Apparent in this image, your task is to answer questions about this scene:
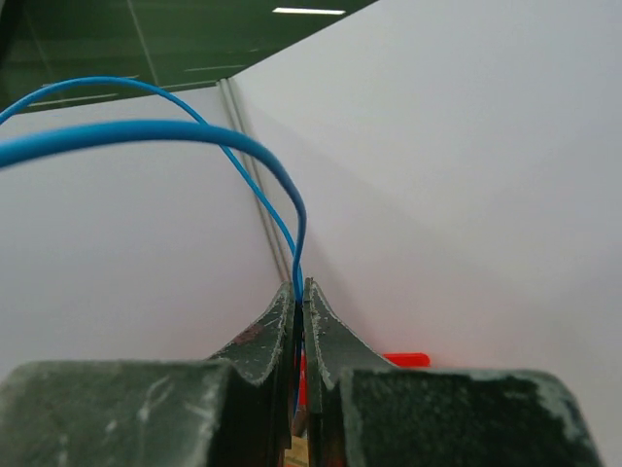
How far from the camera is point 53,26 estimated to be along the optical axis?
2257mm

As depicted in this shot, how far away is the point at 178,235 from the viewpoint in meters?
0.878

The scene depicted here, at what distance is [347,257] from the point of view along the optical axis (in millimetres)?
924

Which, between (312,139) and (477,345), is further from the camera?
(312,139)

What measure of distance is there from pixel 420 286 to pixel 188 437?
820mm

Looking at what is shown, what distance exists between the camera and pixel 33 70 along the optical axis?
2.426 meters

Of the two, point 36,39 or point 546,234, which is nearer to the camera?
point 546,234

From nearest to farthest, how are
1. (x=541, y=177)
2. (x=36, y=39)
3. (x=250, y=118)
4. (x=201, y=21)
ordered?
1. (x=541, y=177)
2. (x=250, y=118)
3. (x=36, y=39)
4. (x=201, y=21)

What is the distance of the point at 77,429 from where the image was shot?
3.0 centimetres

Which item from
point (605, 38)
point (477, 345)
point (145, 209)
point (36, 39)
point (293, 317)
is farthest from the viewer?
point (36, 39)

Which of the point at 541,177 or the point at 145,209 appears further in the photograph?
the point at 145,209

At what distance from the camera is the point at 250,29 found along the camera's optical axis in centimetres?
306.4

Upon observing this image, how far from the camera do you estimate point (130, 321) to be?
2.641 ft

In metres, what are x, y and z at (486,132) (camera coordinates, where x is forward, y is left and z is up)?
(0.616, -0.286, 0.169)

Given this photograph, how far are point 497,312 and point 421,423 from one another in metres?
0.770

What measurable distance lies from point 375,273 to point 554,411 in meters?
0.862

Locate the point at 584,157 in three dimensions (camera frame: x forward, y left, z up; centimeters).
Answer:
(53.8, -39.1, 11.4)

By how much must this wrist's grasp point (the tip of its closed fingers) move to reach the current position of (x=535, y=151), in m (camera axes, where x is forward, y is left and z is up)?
(0.428, -0.348, 0.151)

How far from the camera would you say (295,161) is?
92.9 centimetres

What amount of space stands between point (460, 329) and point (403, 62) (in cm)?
52.8

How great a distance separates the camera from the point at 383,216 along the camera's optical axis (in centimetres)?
81.0

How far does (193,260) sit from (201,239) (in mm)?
52

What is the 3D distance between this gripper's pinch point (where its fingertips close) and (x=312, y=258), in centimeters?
86.6

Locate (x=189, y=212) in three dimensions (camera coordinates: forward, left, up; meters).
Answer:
(0.898, 0.287, 0.057)

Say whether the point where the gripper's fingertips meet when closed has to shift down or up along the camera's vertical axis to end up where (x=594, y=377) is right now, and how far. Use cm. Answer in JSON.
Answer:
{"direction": "down", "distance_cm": 21.5}

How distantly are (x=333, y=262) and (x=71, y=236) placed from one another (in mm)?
574

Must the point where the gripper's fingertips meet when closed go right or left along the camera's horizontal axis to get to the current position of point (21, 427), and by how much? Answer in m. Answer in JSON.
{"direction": "left", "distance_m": 0.020}
